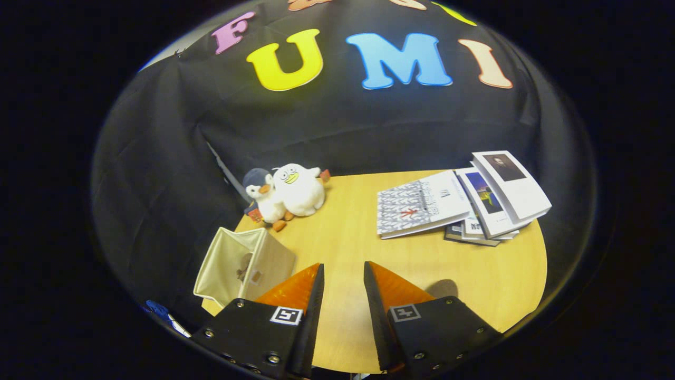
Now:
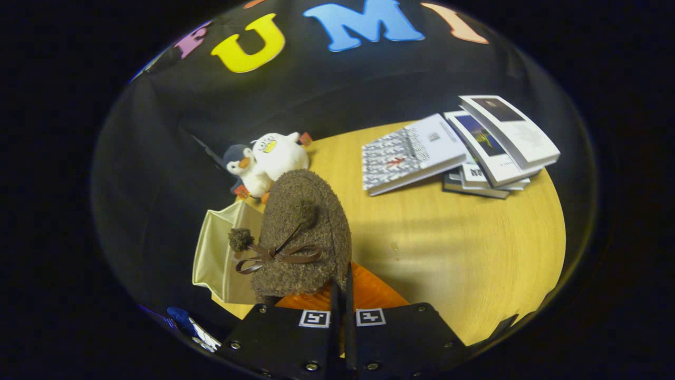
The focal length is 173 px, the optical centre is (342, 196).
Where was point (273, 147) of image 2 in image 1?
[295, 179]
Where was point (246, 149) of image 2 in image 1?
[268, 175]
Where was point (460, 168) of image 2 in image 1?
[462, 221]
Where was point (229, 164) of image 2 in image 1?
[248, 187]
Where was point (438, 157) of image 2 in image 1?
[446, 213]
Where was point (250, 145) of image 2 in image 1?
[271, 172]
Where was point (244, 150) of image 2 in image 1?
[266, 176]
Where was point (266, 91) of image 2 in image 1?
[294, 118]
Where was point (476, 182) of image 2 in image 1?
[474, 234]
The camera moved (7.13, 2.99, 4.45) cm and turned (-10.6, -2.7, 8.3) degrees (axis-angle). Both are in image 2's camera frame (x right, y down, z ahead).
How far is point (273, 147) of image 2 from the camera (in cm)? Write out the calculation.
In image 1: (295, 179)
Lens distortion: too large to triangulate
Depth: about 47.6 cm
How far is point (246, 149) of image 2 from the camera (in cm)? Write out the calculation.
In image 1: (268, 175)
Lens distortion: too large to triangulate
Depth: about 46.6 cm
